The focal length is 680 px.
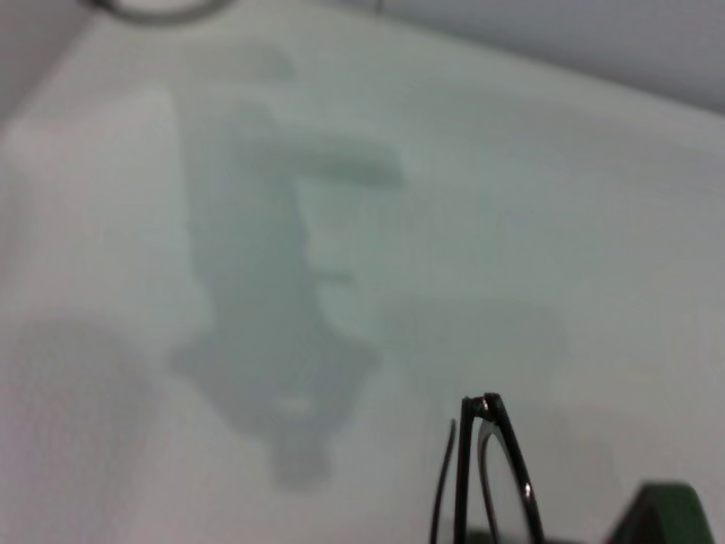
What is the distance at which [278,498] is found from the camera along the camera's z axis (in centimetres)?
24.1

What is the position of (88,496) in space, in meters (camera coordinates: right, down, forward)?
(-0.091, 0.072, 0.225)

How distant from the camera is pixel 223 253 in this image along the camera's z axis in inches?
11.96

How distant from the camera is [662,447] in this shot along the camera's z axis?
0.979 feet

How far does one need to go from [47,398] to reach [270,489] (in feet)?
0.276

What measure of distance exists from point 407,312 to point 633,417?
10.9 cm

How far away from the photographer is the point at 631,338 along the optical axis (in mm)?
335

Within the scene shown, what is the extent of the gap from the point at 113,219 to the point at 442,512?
18.3 centimetres

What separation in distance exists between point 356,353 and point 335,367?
12 mm

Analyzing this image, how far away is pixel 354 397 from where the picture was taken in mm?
275

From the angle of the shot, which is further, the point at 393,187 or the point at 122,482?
the point at 393,187

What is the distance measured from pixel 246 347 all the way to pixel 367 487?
7.3 centimetres

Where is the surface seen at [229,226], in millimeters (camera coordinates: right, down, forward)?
(-65, -22, 315)

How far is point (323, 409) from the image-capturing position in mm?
268

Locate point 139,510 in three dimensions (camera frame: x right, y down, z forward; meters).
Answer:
(-0.075, 0.077, 0.226)

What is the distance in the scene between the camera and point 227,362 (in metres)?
0.270

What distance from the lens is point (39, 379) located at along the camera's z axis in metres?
0.246

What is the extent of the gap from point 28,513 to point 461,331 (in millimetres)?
182

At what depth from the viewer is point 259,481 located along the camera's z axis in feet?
0.798

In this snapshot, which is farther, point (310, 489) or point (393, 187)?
point (393, 187)
